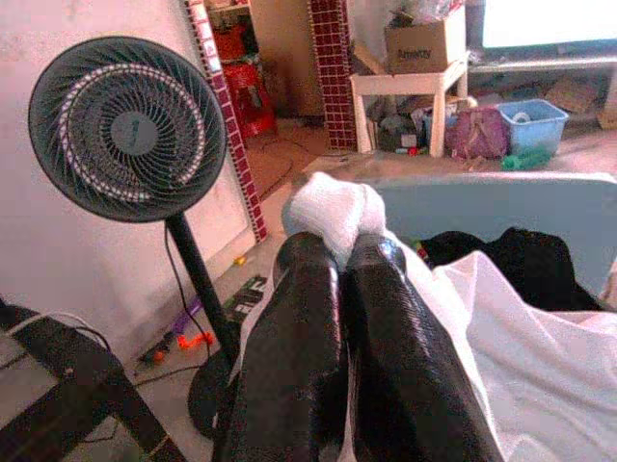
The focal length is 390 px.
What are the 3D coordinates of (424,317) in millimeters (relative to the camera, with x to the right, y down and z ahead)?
(18, 14, 65)

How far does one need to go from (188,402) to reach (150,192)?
60.0 centimetres

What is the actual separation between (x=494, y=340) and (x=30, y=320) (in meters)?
0.742

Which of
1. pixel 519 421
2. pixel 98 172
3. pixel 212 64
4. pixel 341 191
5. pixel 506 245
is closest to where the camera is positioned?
pixel 341 191

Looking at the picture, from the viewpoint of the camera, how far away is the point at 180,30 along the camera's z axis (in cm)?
106.9

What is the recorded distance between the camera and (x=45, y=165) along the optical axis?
1.689ft

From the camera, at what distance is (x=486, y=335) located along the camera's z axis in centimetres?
23.0

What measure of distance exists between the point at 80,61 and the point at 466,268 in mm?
558

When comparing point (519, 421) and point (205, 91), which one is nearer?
point (519, 421)

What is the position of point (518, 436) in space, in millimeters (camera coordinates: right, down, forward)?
(108, 108, 207)

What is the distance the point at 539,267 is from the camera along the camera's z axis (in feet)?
1.100

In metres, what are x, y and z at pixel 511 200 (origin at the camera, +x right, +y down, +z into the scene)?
(0.207, -0.032, 0.409)

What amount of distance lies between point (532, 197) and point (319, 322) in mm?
412

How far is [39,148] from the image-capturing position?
20.09 inches

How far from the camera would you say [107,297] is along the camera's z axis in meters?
1.028

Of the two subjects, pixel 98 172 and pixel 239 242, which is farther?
pixel 239 242

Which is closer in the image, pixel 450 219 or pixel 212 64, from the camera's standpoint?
pixel 450 219

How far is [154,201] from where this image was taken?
23.11 inches

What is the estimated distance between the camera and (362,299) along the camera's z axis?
6.8 centimetres

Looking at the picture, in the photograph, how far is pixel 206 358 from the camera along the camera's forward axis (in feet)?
3.521

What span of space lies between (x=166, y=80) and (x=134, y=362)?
85.4 cm

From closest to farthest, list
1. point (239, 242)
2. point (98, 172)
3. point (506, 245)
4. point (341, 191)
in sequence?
point (341, 191)
point (506, 245)
point (98, 172)
point (239, 242)

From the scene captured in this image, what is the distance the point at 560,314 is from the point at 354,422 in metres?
0.223
